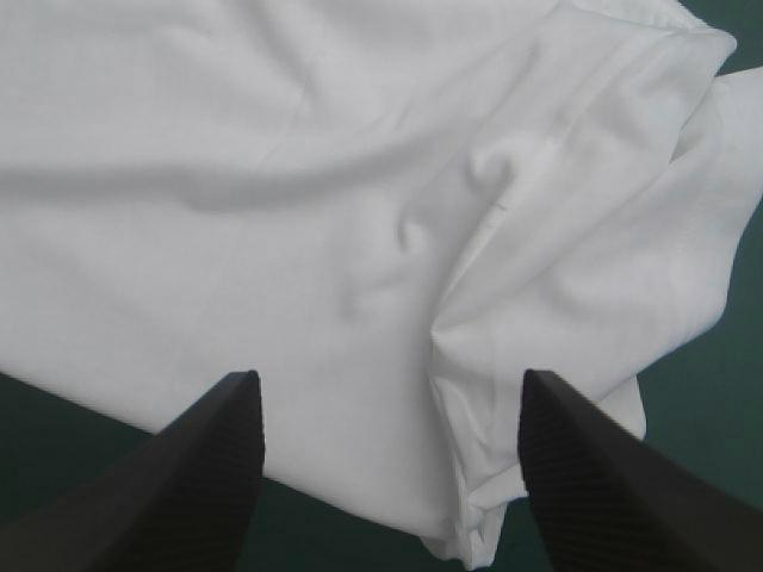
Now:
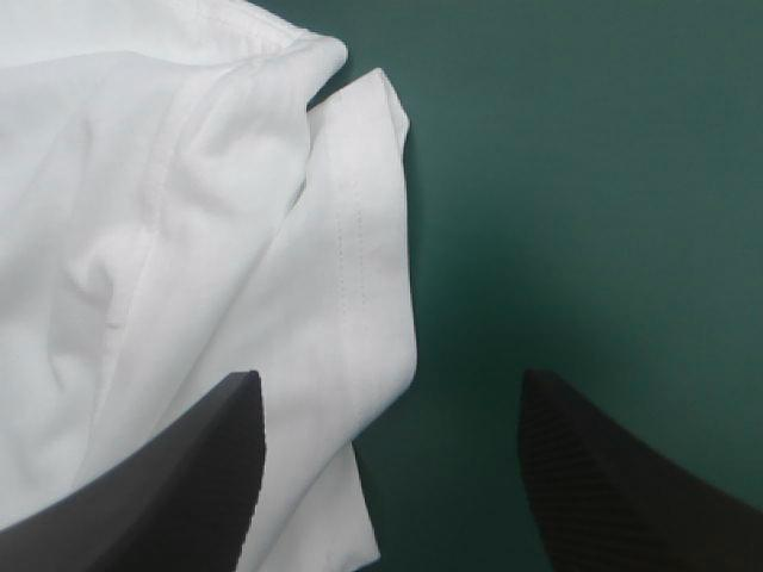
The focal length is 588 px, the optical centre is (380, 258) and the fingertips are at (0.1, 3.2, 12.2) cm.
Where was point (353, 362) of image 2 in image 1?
[680, 293]
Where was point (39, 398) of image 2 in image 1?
[379, 253]
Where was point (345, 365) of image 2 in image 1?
[674, 293]
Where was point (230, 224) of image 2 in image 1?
[638, 153]
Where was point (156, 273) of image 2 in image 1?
[552, 176]
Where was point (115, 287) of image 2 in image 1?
[515, 178]
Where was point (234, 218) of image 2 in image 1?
[642, 149]
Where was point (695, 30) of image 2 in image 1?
out of view
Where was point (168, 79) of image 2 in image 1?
[612, 27]
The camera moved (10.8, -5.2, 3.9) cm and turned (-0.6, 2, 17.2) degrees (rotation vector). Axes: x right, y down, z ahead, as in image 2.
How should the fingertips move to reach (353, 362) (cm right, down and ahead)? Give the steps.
In image 1: (680, 293)
Lens distortion: small
With the camera's turn undone = (680, 293) rotated by (0.6, -2, -17.2) degrees = (651, 201)
Parallax in x = 651 - 353 = 298 px
Pixels from centre = 651 - 380 = 271 px
Depth = (focal length * move right - pixels from centre * move ahead) / parallax = (588 * 10.8 - 271 * 3.9) / 298 = (6350.4 - 1056.9) / 298 = 5293.5 / 298 = 17.8 cm
Right of the camera = (x - centre x) * depth / focal length = (353 - 380) * 17.8 / 588 = -0.8 cm
Down from the camera = (y - centre y) * depth / focal length = (362 - 258) * 17.8 / 588 = 3.1 cm
From the fingertips = (right, down, depth) - fingertips = (-0.8, 3.1, 17.8) - (0.1, 3.2, 12.2) = (-0.9, -0.1, 5.6) cm
Between the fingers? no
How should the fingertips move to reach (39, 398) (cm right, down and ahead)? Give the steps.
In image 1: (379, 253)
Lens distortion: small
With the camera's turn undone = (379, 253) rotated by (0.6, -2, -17.2) degrees = (356, 251)
Parallax in x = 356 - 39 = 317 px
Pixels from centre = 356 - 380 = -24 px
Depth = (focal length * move right - pixels from centre * move ahead) / parallax = (588 * 10.8 - (-24) * 3.9) / 317 = (6350.4 - (-93.6)) / 317 = 6444 / 317 = 20.3 cm
Right of the camera ~ -11.6 cm
Down from the camera ~ 4.8 cm
From the fingertips = (right, down, depth) - fingertips = (-11.6, 4.8, 20.3) - (0.1, 3.2, 12.2) = (-11.7, 1.6, 8.1) cm
Between the fingers? no
